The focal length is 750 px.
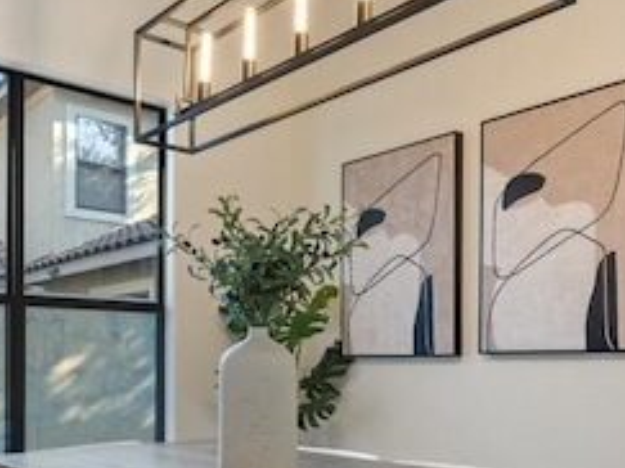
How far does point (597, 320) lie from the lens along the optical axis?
2908 millimetres

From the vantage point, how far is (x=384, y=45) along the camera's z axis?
4.18 m

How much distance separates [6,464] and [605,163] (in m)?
2.41

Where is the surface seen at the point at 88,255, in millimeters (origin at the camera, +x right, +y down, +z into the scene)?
(-1134, 135, 3896)

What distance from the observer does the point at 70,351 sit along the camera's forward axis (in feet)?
12.2

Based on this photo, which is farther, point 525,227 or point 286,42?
point 286,42

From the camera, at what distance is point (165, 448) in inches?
105

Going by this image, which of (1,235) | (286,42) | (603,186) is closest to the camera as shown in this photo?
(603,186)

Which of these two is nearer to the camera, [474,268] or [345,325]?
[474,268]

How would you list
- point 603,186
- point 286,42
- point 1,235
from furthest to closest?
point 286,42, point 1,235, point 603,186

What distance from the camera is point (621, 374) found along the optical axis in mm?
2845

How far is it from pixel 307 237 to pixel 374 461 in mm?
808

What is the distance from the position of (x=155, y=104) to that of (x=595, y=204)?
7.69ft

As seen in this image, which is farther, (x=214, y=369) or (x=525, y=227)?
(x=214, y=369)

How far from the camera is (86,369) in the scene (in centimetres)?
376

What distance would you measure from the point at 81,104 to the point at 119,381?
141 cm

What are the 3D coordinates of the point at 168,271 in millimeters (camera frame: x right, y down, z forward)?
(-763, 222, 4054)

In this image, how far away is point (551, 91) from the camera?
10.7ft

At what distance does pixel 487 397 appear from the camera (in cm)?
331

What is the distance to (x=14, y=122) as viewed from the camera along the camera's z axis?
3.71 m

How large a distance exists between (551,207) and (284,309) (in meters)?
1.50

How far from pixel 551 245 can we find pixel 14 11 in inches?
104

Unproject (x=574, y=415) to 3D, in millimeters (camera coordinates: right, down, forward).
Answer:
(1070, 745, 2960)
